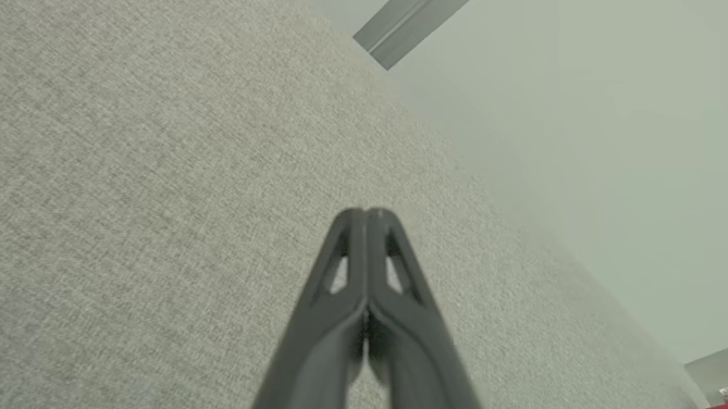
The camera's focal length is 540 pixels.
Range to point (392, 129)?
Depth: 36.7 centimetres.
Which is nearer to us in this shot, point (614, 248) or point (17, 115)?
Point (17, 115) is nearer.
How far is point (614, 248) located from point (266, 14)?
It's about 85.3 centimetres.
